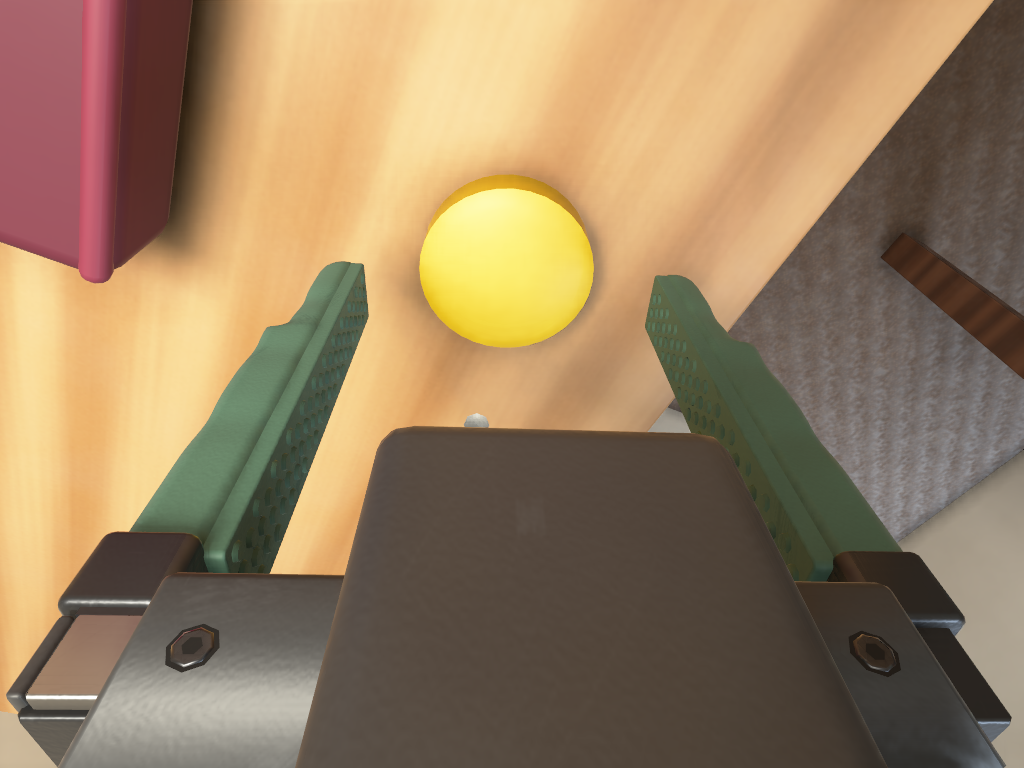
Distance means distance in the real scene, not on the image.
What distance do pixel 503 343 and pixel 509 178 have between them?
0.178ft

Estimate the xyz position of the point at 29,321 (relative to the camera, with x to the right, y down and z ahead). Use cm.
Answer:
(-17.6, -2.3, 21.3)

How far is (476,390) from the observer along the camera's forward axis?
0.232 m

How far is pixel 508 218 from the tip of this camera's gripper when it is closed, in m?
0.025

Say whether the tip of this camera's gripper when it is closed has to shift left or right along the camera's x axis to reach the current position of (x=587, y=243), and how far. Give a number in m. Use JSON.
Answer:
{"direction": "right", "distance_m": 0.024}

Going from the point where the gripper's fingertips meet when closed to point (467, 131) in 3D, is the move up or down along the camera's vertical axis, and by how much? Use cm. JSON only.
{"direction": "up", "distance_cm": 5.0}

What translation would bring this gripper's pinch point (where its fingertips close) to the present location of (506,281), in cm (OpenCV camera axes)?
(-0.1, -0.7, 1.9)

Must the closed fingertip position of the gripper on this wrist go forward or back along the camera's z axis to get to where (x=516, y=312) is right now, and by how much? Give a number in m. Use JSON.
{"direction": "forward", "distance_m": 0.026}

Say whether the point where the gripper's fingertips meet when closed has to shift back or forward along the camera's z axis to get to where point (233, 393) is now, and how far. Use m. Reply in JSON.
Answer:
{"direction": "back", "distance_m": 0.061}

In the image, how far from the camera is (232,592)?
2.39 inches

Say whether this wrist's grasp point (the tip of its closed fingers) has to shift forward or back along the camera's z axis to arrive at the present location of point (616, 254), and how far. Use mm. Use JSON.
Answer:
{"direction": "forward", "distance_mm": 31}

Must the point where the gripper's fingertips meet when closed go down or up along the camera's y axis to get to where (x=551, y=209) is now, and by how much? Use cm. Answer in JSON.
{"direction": "up", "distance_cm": 2.7}

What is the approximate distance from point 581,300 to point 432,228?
0.053m

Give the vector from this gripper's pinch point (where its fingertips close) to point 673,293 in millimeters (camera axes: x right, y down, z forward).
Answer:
(43, 1, -13)

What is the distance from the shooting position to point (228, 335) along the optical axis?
217 mm

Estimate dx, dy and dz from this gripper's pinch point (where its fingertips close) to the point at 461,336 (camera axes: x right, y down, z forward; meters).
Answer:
(-0.018, 0.008, 0.050)

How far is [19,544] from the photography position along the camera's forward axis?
29.1cm

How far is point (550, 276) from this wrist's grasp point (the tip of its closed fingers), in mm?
24

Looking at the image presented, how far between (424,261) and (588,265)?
2.04 inches

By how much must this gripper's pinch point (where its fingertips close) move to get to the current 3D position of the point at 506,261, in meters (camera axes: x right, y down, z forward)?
(-0.001, -0.013, 0.015)
